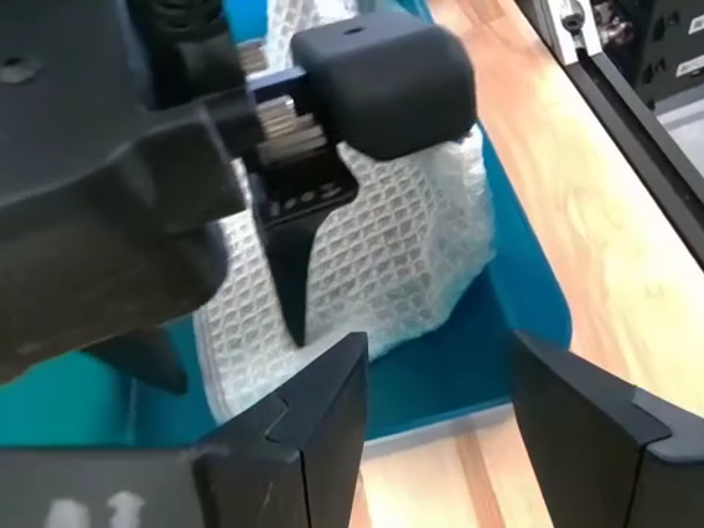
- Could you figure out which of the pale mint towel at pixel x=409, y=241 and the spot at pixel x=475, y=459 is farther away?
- The pale mint towel at pixel x=409, y=241
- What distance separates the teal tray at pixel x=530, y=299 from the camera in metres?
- ~0.165 m
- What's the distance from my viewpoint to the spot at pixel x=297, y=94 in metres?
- ~0.128 m
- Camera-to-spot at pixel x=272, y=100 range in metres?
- ~0.128 m
